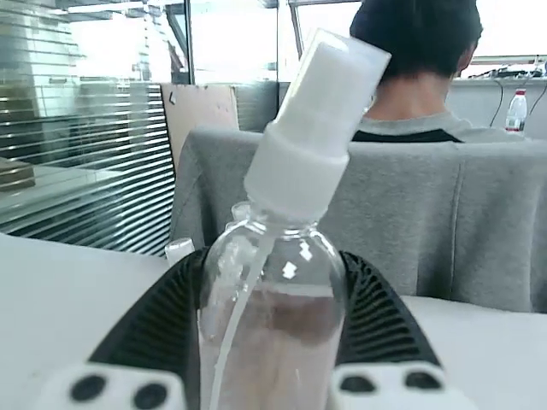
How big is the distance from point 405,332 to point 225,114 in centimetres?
133.1

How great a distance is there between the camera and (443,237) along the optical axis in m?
0.455

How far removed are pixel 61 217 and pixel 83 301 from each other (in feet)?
1.792

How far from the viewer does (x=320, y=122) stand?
90 mm

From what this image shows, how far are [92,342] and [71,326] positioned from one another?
0.147 ft

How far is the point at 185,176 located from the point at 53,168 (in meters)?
0.535

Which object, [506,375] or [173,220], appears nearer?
[506,375]

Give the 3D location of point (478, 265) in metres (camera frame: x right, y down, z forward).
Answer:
(0.222, 0.068, 0.437)

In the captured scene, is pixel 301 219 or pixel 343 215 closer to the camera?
pixel 301 219

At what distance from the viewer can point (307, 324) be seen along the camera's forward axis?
0.109 m

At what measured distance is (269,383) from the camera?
0.369 ft

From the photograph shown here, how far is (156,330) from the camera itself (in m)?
0.092

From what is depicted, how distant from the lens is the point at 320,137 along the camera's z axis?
91 mm

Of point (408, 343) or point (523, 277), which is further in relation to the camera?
point (523, 277)

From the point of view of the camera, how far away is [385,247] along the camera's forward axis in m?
0.451

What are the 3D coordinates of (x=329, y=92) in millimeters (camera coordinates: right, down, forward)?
(11, -26, 88)

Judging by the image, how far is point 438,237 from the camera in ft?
1.495

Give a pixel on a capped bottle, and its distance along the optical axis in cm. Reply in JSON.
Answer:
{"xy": [273, 300], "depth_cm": 10.6}
